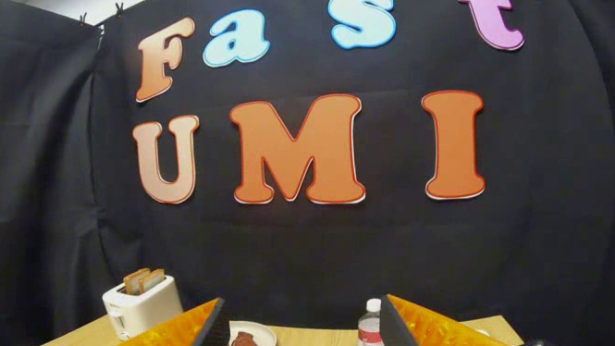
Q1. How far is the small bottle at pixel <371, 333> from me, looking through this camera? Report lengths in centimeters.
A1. The z-distance from the camera to the small bottle at pixel <371, 333> is 47.0 centimeters.

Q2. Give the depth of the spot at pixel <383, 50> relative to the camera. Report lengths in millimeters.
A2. The range from the camera to the spot at pixel <383, 50> is 681 millimeters.

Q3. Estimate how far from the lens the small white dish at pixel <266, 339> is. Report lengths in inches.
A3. The estimated depth of the small white dish at pixel <266, 339> from the camera is 22.9 inches.

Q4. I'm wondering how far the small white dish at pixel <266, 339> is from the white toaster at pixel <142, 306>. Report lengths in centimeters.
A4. A string stretched from the white toaster at pixel <142, 306> to the small white dish at pixel <266, 339> would measure 28.7 centimeters.

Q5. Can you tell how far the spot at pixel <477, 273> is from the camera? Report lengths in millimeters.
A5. From the viewpoint of this photo, the spot at pixel <477, 273> is 636 millimeters away.

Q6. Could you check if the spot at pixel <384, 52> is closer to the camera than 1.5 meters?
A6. Yes

